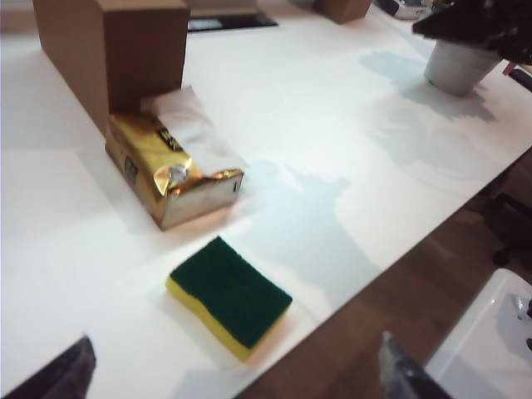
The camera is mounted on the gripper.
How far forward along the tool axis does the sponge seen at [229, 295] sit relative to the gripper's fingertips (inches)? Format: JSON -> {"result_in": 7.8}
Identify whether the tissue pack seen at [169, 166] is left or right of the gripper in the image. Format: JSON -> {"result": "left"}
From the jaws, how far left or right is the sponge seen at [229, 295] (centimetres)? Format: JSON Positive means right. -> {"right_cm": -3.3}
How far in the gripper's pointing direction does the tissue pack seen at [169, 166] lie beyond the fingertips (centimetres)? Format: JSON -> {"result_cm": 29.4}
